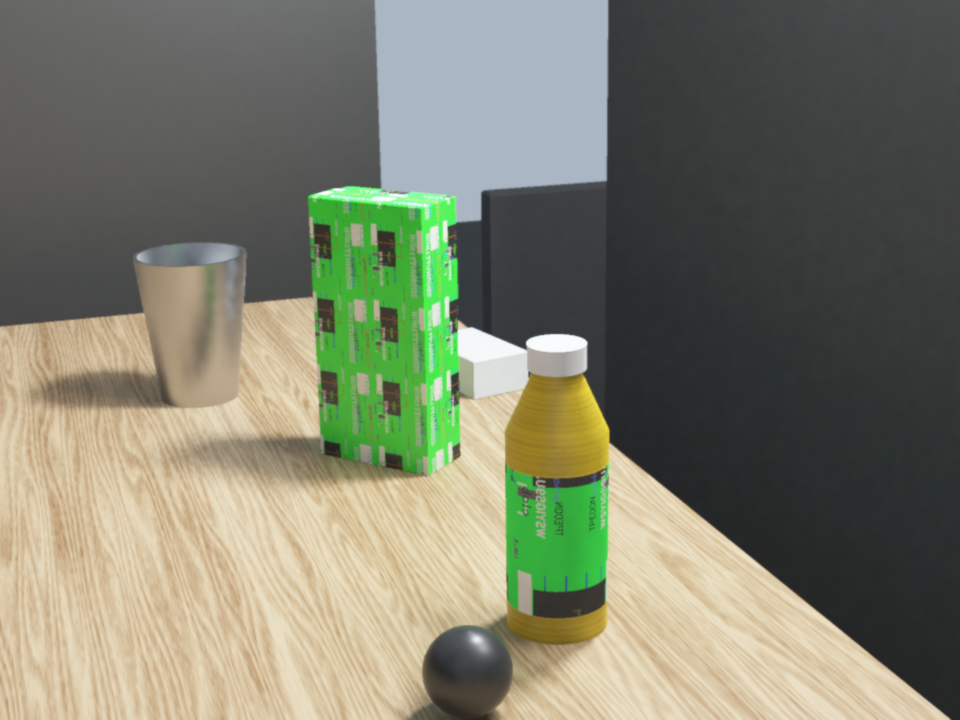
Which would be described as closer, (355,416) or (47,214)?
(355,416)

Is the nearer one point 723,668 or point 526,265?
point 723,668

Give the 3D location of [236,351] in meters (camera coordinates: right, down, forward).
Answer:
(-0.188, -0.007, 1.152)

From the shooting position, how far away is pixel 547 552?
754 millimetres

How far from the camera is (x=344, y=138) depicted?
1.62 m

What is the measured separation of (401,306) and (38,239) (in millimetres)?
704

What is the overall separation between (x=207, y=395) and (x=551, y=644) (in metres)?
0.46

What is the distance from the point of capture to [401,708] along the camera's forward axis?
0.71 metres

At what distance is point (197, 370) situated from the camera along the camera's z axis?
113.4cm

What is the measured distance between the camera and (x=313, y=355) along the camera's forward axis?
127.6 centimetres

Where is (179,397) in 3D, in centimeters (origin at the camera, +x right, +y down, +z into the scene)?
(-23.0, 2.9, 114.4)

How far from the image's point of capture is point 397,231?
961mm

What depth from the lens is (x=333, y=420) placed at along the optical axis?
102.9cm

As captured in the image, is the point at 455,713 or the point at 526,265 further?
the point at 526,265

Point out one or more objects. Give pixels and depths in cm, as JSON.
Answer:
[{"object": "ball", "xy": [467, 671], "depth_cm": 67.8}]

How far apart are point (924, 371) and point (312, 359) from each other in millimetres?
503

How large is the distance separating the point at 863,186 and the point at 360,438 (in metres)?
0.41

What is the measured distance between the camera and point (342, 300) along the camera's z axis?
3.274 feet
